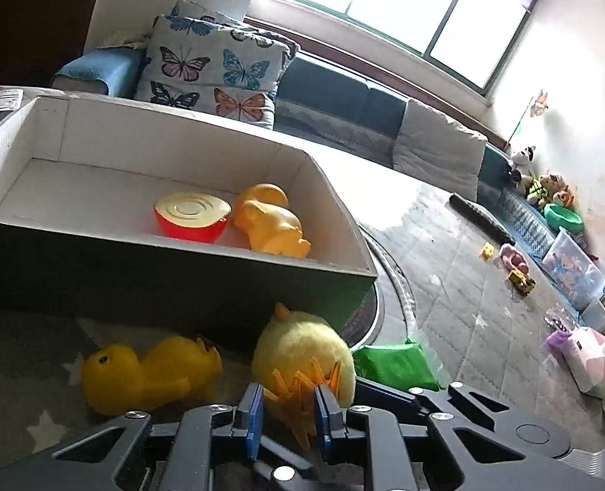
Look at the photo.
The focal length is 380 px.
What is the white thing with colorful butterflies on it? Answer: It's a cushion resting on the sofa.
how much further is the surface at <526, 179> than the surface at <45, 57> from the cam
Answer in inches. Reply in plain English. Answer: The surface at <526, 179> is farther by 24.5 in.
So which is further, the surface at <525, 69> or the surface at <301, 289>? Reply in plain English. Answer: The surface at <525, 69> is further.
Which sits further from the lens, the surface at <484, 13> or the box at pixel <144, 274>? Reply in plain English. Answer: I think the surface at <484, 13>.
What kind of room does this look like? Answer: A living room
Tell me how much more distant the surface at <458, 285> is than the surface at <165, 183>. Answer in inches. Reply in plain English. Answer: Just about 3.5 in.
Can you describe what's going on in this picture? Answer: A gripper with dark jaws is at a fluffy yellow chick toy beside an open box holding a couple of toys, with a blue sofa and cushions in the background.
